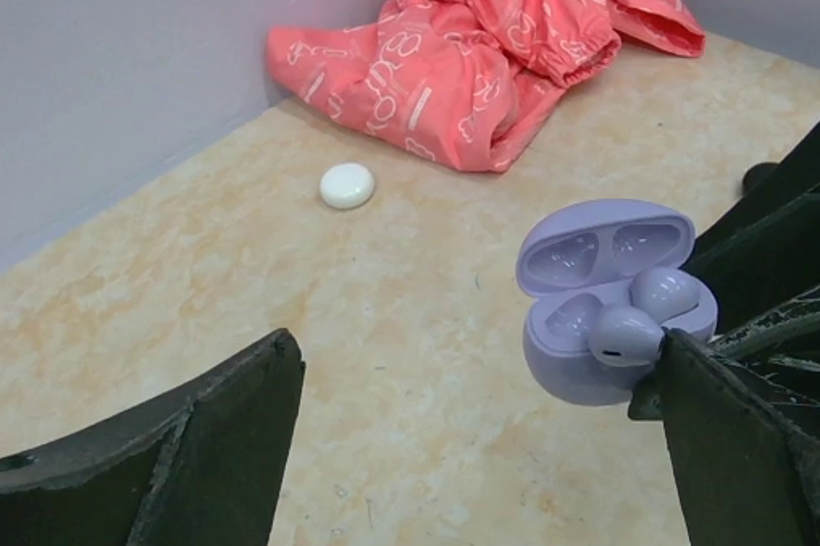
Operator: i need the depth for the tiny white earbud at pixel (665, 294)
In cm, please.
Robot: That's 14.9 cm.
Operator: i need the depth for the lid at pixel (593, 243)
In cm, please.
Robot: That's 15.3 cm.
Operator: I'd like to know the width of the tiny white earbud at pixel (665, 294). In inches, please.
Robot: roughly 0.6 in
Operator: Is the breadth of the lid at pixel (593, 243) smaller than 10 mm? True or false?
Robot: False
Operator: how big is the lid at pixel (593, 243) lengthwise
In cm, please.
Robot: Probably 4.5 cm.
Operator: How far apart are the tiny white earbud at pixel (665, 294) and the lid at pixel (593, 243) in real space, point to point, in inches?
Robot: roughly 0.8 in
